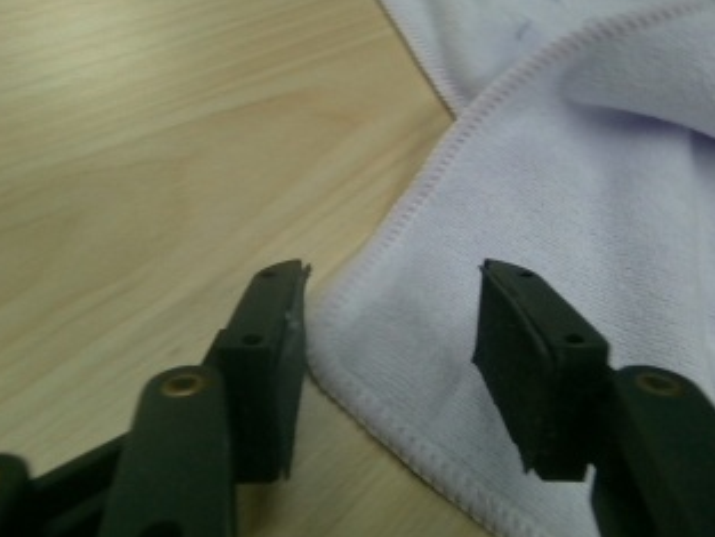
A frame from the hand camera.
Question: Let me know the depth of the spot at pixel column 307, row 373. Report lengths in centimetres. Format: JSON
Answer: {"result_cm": 9.3}

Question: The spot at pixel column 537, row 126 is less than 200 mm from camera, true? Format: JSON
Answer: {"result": true}

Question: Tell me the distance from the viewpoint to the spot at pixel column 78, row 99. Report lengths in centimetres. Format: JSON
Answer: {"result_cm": 13.3}

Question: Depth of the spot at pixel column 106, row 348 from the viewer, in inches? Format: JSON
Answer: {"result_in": 4.0}

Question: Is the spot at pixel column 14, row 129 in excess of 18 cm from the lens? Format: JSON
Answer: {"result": false}

